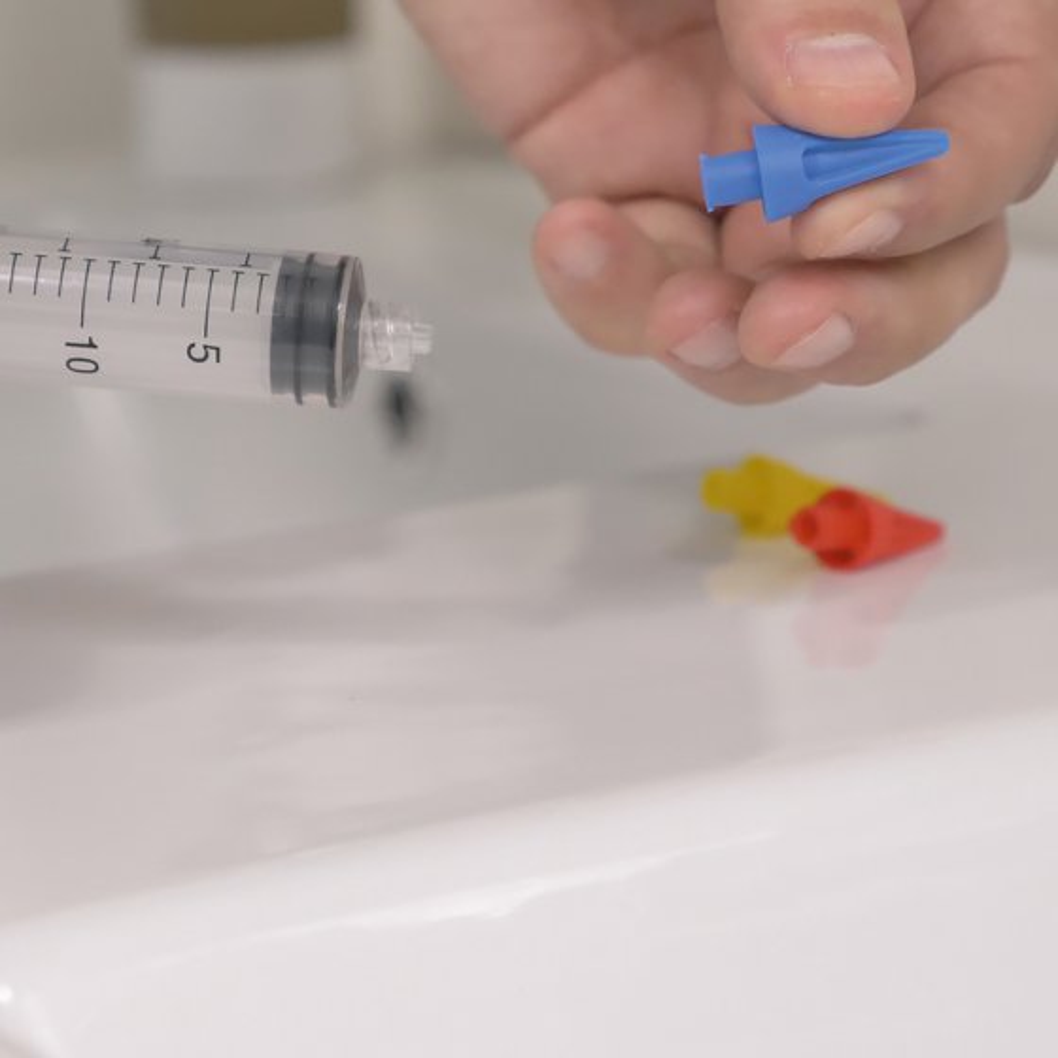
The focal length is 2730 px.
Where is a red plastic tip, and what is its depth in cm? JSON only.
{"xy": [860, 531], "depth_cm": 41.1}
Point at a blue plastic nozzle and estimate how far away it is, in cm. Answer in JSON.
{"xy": [811, 167], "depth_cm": 36.5}
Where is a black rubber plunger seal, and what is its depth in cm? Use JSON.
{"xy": [314, 327], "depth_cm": 38.6}
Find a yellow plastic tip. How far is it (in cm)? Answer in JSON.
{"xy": [762, 494], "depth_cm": 43.6}
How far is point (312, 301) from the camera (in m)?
0.386
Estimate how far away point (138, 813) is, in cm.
34.5
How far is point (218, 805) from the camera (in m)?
0.346
